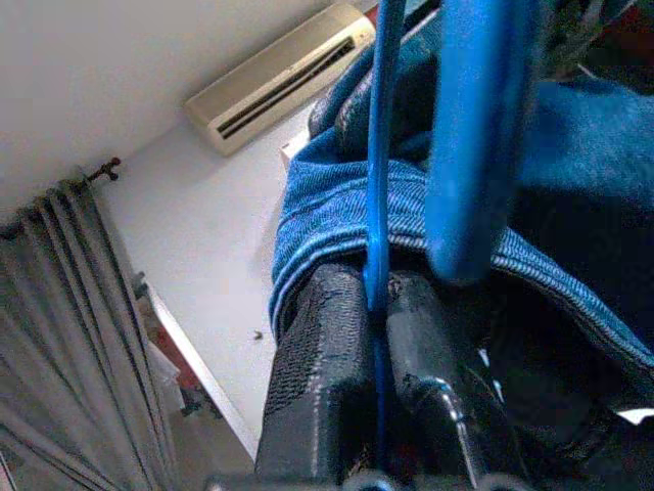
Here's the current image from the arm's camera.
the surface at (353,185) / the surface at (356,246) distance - 3.5 centimeters.
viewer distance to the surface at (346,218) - 9.8 centimeters.
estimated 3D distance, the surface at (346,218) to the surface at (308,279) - 1.7 centimeters.
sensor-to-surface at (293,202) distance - 12.7 centimeters.
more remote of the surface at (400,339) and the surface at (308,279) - The surface at (308,279).
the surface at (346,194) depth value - 11.3 centimeters.
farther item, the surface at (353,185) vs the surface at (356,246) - The surface at (353,185).
